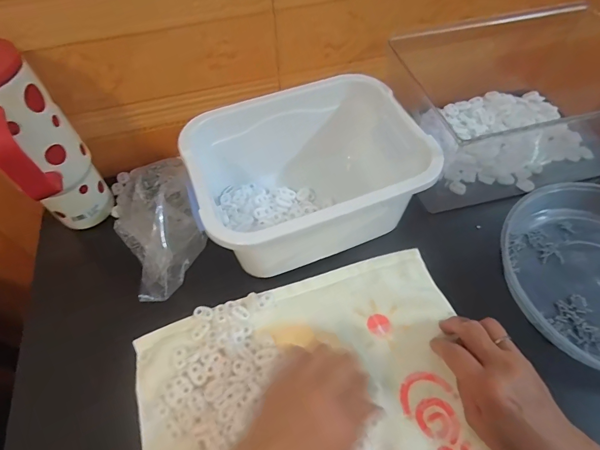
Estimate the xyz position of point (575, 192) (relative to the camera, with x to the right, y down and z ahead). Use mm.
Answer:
(346, -41, 449)

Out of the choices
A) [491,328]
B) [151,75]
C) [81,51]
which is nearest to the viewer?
[491,328]

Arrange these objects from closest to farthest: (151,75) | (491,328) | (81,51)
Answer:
1. (491,328)
2. (81,51)
3. (151,75)

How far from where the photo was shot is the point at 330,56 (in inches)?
18.61

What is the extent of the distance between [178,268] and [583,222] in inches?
19.67

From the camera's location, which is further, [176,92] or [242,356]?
[176,92]

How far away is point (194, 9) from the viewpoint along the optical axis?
394mm

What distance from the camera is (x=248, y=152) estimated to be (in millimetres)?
490

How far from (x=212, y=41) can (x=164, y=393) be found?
15.36 inches

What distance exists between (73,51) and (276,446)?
0.424 m

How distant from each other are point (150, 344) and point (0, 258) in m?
0.398

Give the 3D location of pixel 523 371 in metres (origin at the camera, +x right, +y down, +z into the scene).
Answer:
(0.191, 0.126, 0.305)

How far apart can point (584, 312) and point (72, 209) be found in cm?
60.8

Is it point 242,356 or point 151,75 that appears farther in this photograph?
point 151,75

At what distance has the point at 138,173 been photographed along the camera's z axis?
0.459m

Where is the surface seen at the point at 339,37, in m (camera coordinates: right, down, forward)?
(0.051, -0.239, 0.454)

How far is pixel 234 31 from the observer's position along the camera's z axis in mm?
418

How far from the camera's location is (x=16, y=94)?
332 millimetres

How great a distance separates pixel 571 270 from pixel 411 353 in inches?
8.84

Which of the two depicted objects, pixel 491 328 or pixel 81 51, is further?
pixel 81 51

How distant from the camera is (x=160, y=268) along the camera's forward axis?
0.356 meters

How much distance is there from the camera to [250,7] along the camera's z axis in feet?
1.312

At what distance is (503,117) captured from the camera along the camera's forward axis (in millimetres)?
535
